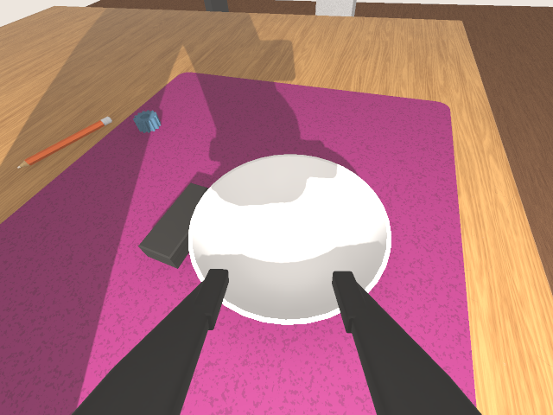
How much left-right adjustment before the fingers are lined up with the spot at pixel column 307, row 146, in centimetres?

right: 3.1cm

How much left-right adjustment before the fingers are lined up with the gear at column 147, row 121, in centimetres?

left: 18.0cm

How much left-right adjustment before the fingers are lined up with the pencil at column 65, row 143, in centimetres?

left: 28.6cm

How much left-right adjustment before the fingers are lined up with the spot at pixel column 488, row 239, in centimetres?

right: 18.3cm

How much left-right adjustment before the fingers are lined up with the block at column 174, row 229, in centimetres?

left: 9.4cm

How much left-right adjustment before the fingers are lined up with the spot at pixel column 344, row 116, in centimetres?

right: 8.5cm

